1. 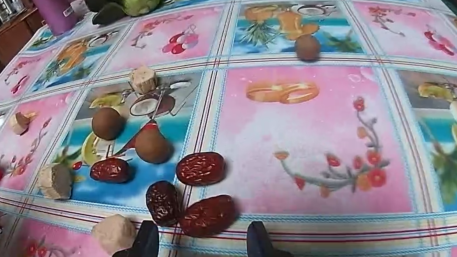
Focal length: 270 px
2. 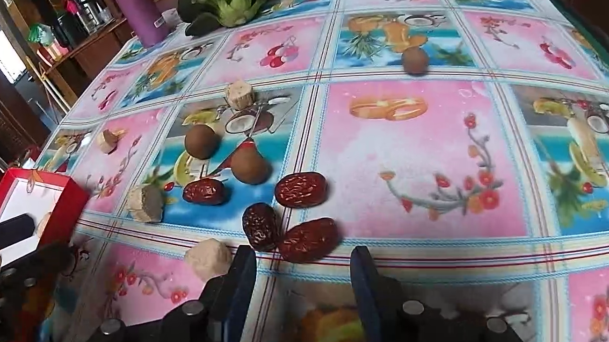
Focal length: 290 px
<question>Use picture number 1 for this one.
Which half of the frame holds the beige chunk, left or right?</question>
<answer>Left</answer>
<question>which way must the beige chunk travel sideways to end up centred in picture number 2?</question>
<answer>Right</answer>
